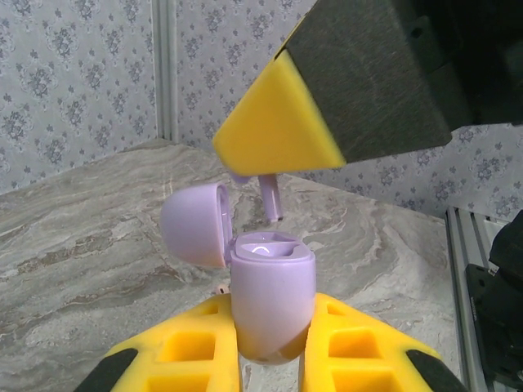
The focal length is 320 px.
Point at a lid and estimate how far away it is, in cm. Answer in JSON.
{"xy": [194, 216], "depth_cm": 7.3}
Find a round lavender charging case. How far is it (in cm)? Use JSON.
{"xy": [273, 265], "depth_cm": 6.7}
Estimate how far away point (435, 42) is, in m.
0.094
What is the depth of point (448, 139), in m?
0.091
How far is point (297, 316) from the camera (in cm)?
7.0
